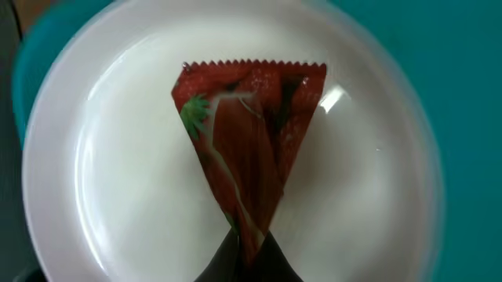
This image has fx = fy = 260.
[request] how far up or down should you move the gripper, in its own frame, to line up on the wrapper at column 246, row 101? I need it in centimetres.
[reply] Up by 4.1cm
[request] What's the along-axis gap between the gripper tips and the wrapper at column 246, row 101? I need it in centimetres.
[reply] Around 3.3cm
